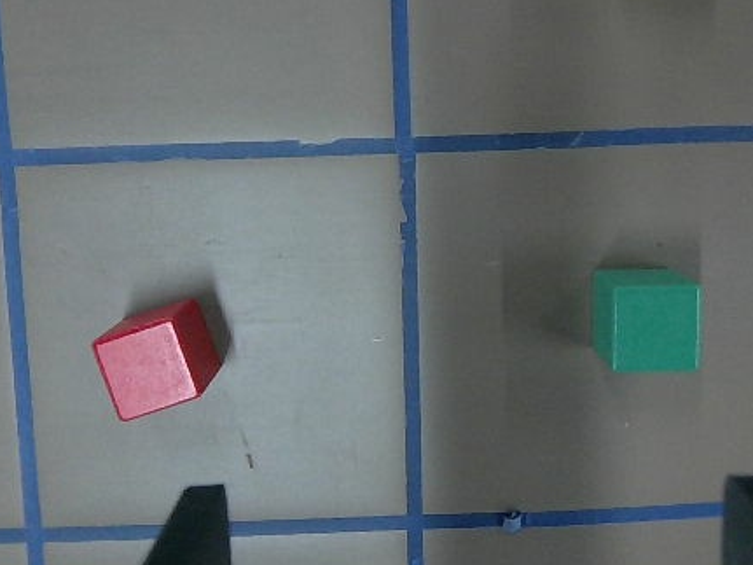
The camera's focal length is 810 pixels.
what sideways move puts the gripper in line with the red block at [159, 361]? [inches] left by 5.9
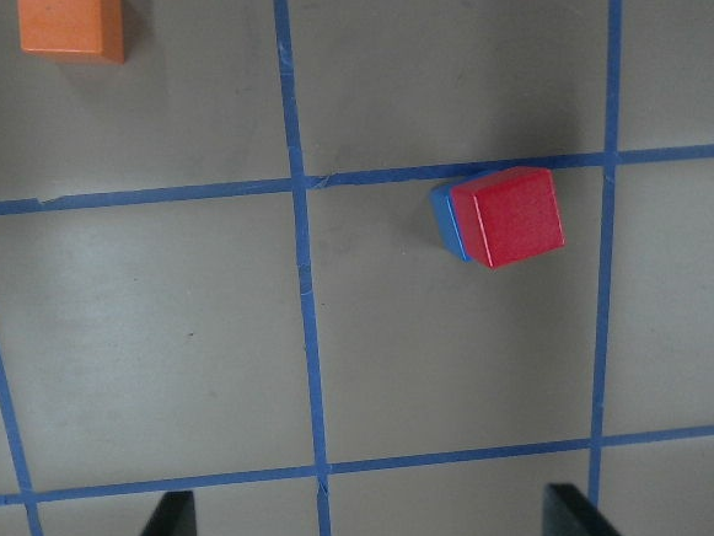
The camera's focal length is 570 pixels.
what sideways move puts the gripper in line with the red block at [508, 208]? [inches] right by 3.8
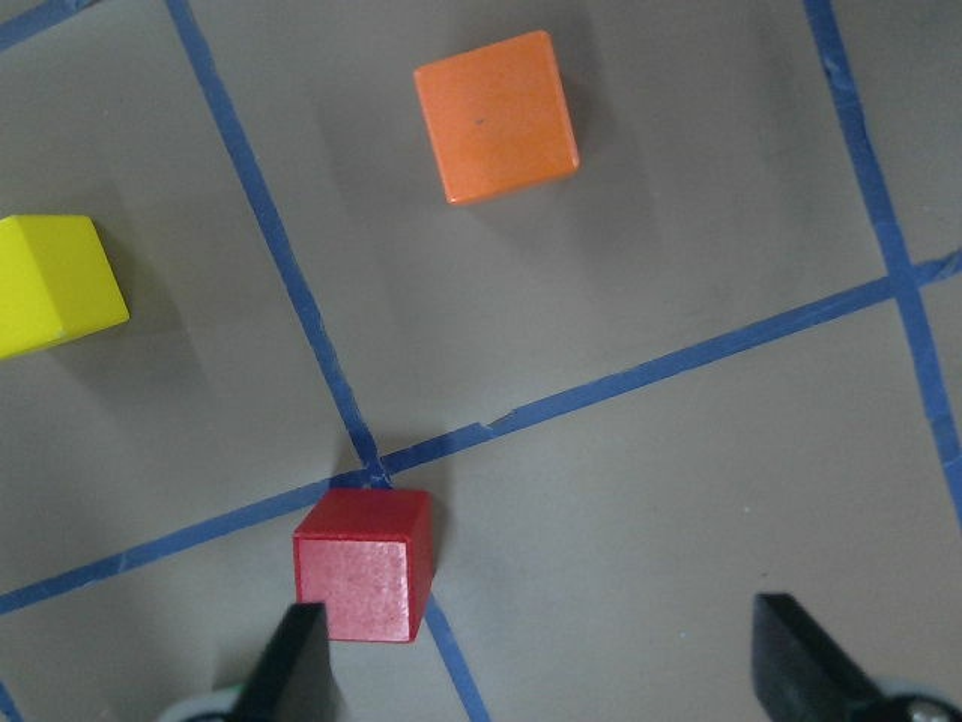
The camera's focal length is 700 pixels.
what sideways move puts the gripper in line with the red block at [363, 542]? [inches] left by 2.4
